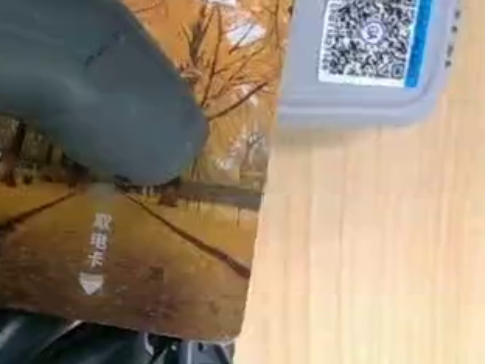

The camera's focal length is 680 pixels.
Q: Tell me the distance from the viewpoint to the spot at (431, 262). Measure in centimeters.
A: 20.7 centimetres
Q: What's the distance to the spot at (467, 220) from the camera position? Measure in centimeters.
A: 20.9 centimetres
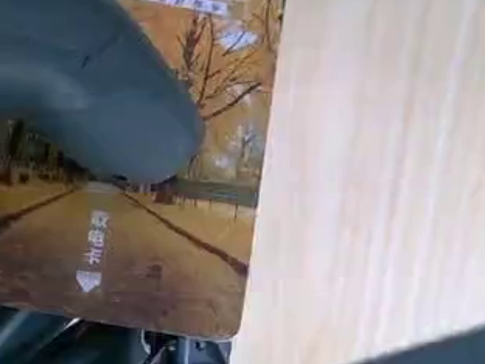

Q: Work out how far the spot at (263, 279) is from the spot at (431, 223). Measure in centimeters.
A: 7.2 centimetres
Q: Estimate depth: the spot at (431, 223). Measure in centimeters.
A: 26.8 centimetres
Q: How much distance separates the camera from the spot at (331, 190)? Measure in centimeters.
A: 24.0 centimetres
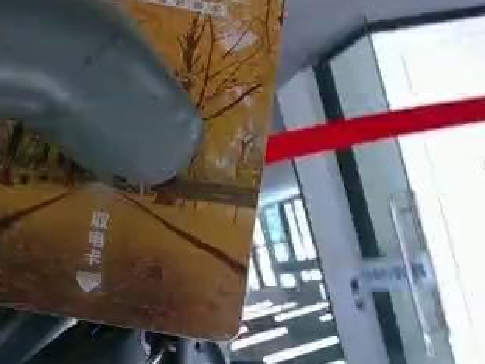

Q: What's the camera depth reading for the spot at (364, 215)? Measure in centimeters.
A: 395.6 centimetres
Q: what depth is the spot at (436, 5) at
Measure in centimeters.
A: 356.3 centimetres
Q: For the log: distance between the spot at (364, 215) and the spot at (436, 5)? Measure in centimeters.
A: 117.2 centimetres
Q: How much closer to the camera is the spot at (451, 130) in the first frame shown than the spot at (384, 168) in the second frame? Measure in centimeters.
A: 4.8 centimetres
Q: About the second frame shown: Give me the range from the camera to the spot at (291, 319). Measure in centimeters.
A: 25.9 centimetres
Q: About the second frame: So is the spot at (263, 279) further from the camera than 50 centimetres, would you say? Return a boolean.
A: false
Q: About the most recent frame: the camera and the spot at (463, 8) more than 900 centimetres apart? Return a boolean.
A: false
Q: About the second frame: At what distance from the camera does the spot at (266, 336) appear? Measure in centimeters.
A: 25.7 centimetres
